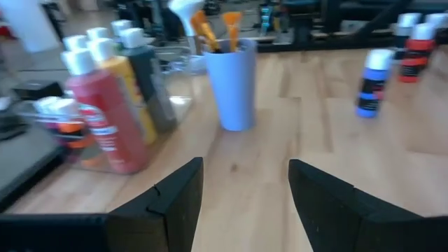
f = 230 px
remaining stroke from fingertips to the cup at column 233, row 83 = 22 centimetres.
